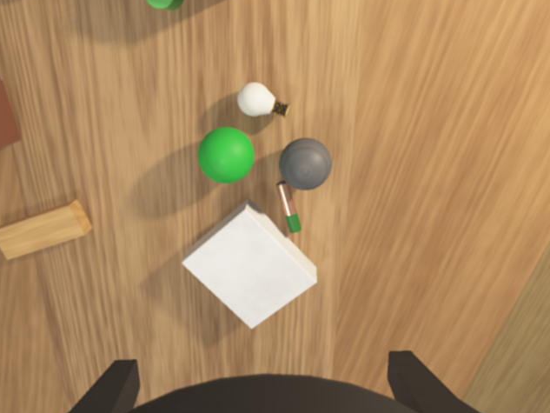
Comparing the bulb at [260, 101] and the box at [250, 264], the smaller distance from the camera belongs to the bulb.
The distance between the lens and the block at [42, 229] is 14.4 inches.
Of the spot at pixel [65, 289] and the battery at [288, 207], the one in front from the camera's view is the battery at [288, 207].
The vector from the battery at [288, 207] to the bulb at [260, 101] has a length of 3.5 inches.
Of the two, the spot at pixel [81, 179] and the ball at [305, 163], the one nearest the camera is the ball at [305, 163].
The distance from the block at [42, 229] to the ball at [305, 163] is 9.3 inches.
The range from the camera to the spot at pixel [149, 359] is 17.0 inches.
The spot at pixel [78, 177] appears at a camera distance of 14.3 inches.
